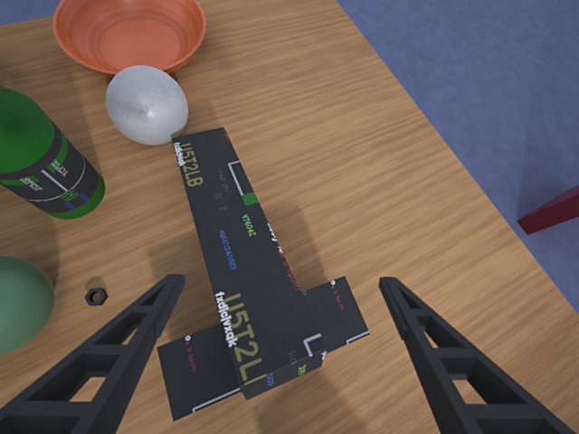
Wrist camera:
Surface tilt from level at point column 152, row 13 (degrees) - 33°
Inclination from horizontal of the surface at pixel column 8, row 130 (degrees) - 63°
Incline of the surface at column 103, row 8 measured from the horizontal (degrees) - 43°
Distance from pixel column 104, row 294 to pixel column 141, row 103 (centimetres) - 15cm
